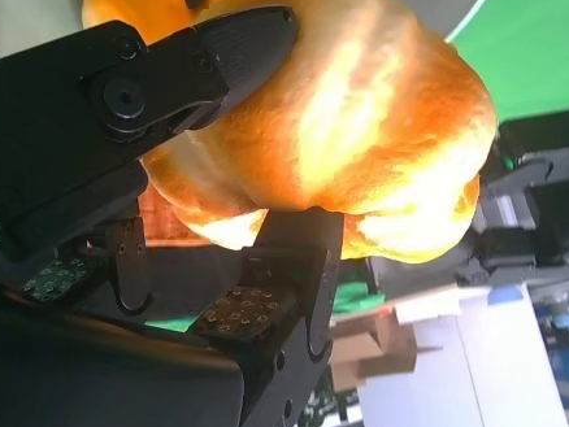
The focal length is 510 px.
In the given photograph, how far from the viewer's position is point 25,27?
0.205m

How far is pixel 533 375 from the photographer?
6.802 feet

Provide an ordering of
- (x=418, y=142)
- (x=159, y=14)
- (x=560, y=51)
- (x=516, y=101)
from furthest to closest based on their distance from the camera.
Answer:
(x=516, y=101)
(x=560, y=51)
(x=159, y=14)
(x=418, y=142)

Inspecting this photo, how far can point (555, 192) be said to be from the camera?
0.895 ft

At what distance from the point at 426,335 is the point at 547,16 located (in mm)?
2201

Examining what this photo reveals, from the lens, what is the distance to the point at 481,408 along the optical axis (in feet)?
7.355

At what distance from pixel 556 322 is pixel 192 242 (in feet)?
8.205

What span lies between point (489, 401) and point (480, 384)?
78mm

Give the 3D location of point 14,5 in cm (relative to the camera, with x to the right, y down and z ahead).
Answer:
(-10.5, -8.1, 19.3)

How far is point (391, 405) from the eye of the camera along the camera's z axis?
259.1 cm

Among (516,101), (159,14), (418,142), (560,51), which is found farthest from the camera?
(516,101)

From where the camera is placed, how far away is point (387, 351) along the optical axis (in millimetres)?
2284

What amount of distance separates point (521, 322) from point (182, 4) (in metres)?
2.192

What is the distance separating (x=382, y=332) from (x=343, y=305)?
108.0 cm

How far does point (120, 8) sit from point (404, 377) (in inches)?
101.17

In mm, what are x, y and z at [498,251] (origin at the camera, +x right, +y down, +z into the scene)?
(112, 20, 269)

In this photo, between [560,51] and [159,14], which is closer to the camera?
[159,14]

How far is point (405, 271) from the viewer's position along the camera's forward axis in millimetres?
2237

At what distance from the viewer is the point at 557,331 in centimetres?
254.6

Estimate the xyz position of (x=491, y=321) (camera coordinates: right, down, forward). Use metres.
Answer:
(0.886, 0.464, 2.186)

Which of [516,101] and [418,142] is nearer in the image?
[418,142]

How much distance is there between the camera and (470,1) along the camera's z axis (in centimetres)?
21.2
